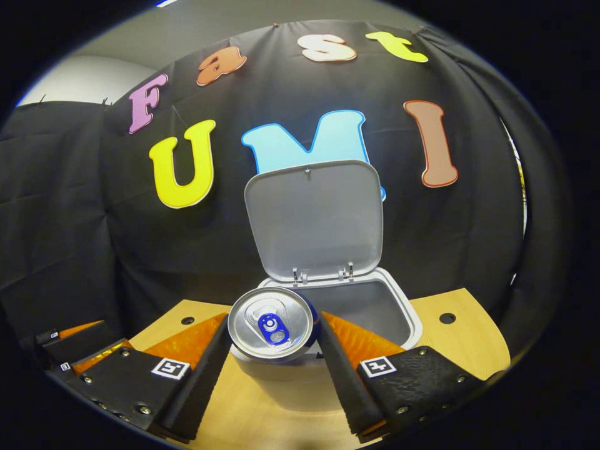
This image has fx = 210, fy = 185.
camera depth of the bin at (336, 306) = 31.6 centimetres
closest between the surface at (388, 120) and the can at (272, 323) = The can at (272, 323)
dist the bin at (336, 306) to the surface at (388, 120) = 50.5 centimetres
estimated depth of the surface at (224, 191) = 52.7 centimetres
less depth (the surface at (182, 335) vs the surface at (320, 230)) = The surface at (182, 335)
front-most of the surface at (142, 310), the surface at (277, 320) = The surface at (277, 320)
